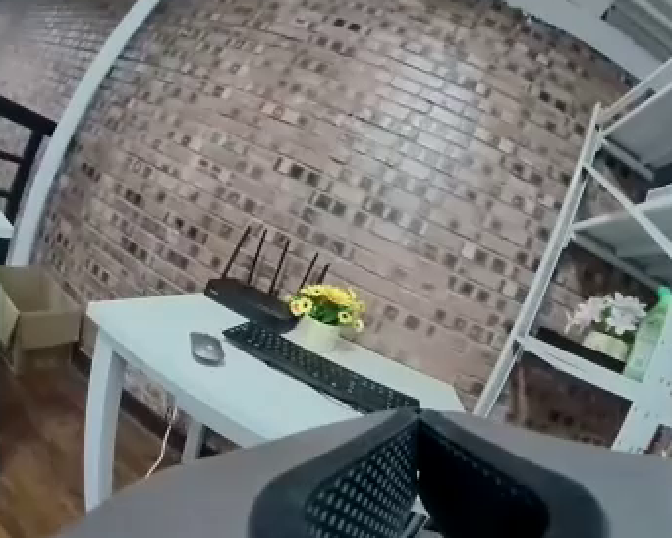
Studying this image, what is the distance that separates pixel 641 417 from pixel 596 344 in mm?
344

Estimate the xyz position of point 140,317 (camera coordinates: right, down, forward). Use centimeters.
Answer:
(-37.7, 9.0, 54.5)

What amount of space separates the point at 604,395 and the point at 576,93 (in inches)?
49.94

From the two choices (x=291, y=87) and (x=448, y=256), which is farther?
(x=291, y=87)

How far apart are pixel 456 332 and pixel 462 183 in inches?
20.63

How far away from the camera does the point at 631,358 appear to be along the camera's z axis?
42.5 cm

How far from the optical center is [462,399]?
2.986 ft

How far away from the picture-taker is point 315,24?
107.4 cm

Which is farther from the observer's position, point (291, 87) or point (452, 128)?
point (291, 87)

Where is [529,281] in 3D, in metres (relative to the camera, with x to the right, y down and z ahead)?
(0.663, 0.048, 0.878)

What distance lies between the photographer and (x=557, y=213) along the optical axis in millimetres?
862

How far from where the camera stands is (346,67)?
3.401 ft

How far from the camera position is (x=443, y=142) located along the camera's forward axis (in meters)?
0.955

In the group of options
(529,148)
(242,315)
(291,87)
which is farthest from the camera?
(291,87)

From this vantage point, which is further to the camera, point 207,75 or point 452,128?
point 207,75

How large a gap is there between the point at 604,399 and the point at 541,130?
3.625ft

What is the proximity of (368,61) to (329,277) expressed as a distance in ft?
2.791

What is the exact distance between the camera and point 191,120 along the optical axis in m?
1.155

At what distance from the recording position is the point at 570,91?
2.796ft

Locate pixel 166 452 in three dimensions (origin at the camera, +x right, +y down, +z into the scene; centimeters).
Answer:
(-70.1, 70.7, 104.4)

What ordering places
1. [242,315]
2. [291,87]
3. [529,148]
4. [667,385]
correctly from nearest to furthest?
1. [667,385]
2. [242,315]
3. [529,148]
4. [291,87]

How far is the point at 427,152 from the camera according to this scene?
0.965 metres

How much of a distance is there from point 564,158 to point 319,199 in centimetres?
94.3
